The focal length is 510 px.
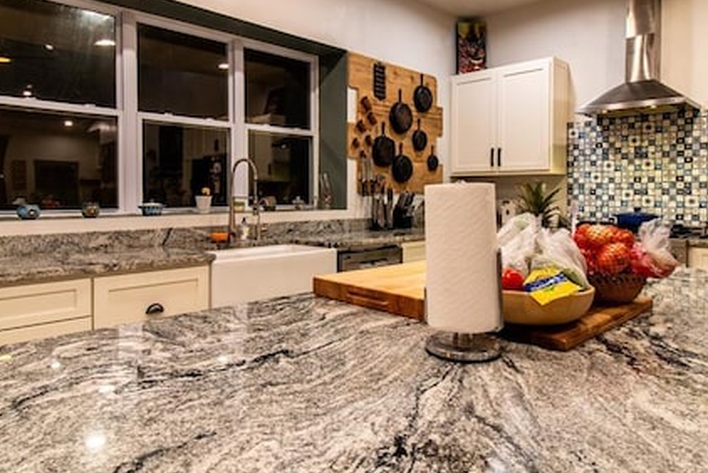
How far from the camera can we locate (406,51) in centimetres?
421

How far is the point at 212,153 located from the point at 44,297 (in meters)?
1.61

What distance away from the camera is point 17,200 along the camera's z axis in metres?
2.48

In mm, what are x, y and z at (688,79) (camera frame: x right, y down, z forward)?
(2399, -1128, 3639)

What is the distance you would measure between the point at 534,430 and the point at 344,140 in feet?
10.8

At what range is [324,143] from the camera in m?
3.88

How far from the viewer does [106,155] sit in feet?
9.29

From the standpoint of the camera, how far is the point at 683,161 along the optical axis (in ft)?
12.0

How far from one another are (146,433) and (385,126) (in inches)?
144

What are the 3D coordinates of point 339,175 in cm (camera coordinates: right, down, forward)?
(-11, -46, 382)

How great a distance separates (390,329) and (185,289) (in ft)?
4.94

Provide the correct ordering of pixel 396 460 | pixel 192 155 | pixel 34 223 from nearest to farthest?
1. pixel 396 460
2. pixel 34 223
3. pixel 192 155

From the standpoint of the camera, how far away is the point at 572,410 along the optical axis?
68 centimetres

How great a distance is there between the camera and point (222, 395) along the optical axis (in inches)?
28.4

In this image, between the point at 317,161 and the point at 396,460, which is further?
the point at 317,161

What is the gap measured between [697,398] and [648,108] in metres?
3.48

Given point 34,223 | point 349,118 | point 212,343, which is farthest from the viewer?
point 349,118

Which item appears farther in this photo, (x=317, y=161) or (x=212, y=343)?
(x=317, y=161)

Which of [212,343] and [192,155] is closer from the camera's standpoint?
[212,343]

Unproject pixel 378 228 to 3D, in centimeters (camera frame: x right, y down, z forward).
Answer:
(19, -6, 399)

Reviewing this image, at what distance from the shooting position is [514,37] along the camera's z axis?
4.52 meters

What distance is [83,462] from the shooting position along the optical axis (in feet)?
1.77

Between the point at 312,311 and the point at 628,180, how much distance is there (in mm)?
3546
